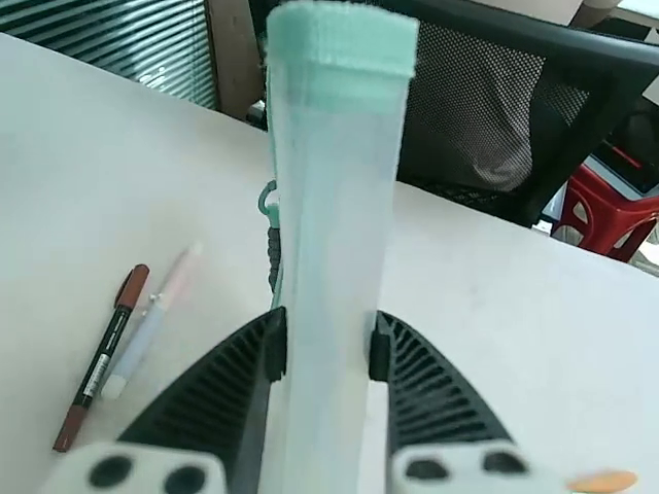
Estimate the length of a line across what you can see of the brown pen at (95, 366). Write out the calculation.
Physical size ≈ 14.1 cm
Edges: (58, 451), (141, 265)
Size in the image = √((141 − 58)² + (451 − 265)²) = 204 px
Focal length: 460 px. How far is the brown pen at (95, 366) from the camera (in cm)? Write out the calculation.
Distance from the camera = focal length × physical size / size in the image = 460 × 14.1 / 204 = 31.8 cm
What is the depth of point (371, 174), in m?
0.108
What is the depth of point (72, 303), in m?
0.332
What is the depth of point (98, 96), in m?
0.514
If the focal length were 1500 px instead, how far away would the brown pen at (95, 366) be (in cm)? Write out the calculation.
Distance from the camera = focal length × physical size / size in the image = 1500 × 14.1 / 204 = 103.7 cm
